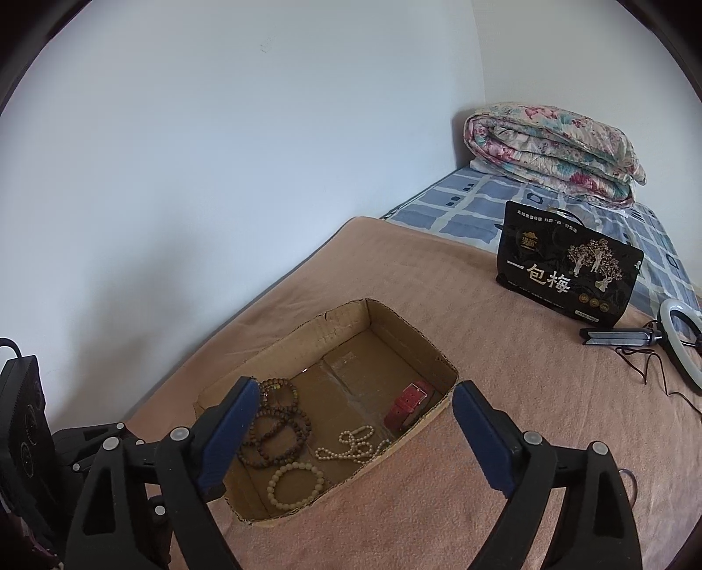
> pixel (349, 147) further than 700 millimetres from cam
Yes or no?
No.
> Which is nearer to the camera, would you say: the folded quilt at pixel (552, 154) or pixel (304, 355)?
Pixel (304, 355).
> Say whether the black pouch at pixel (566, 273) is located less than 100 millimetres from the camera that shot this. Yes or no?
No.
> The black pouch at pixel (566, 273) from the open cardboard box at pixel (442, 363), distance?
251 millimetres.
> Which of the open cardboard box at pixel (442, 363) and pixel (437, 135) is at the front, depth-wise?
The open cardboard box at pixel (442, 363).
